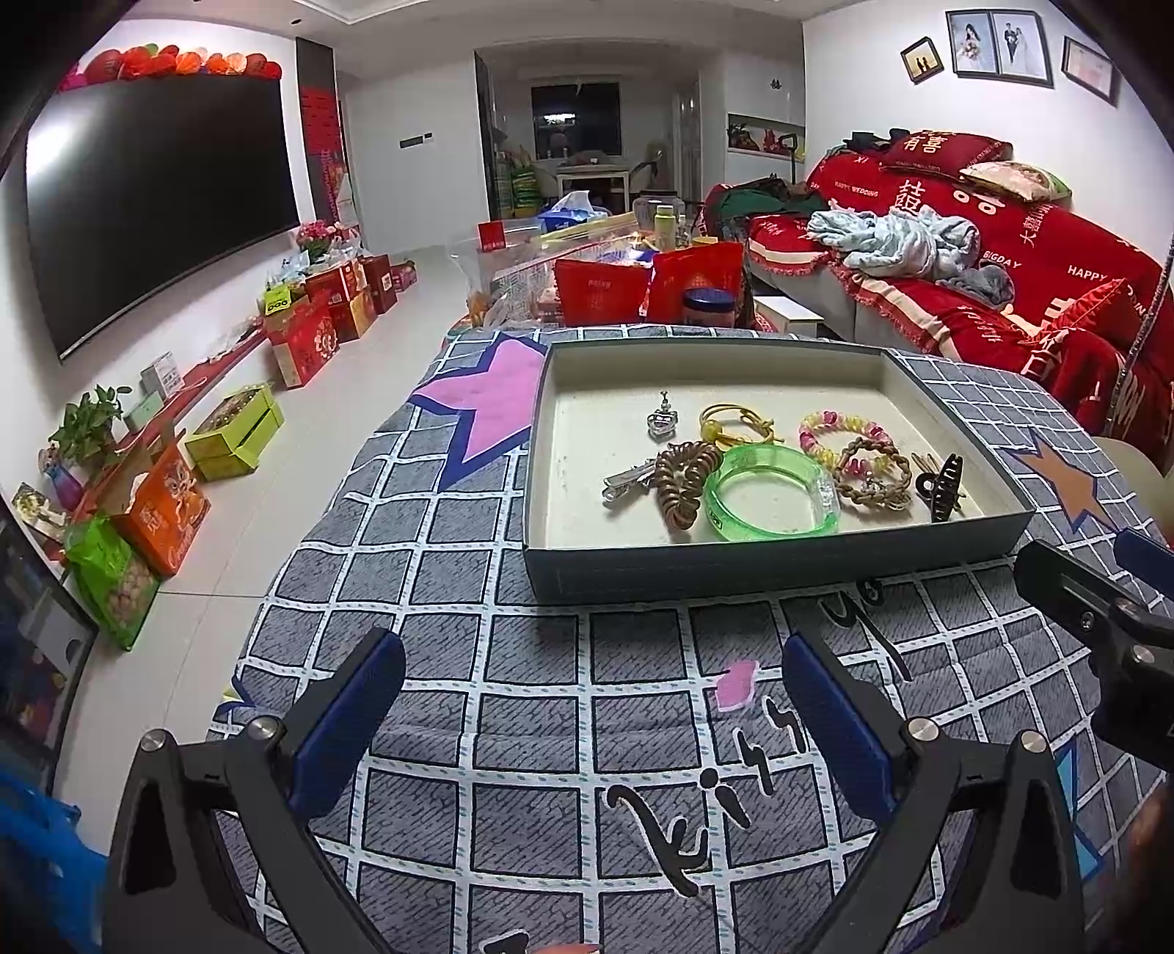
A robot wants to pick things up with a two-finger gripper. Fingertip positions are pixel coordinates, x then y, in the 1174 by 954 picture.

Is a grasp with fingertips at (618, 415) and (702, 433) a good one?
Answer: No

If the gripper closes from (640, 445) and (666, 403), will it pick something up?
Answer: Yes

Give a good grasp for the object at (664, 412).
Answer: [[651, 444], [674, 407]]

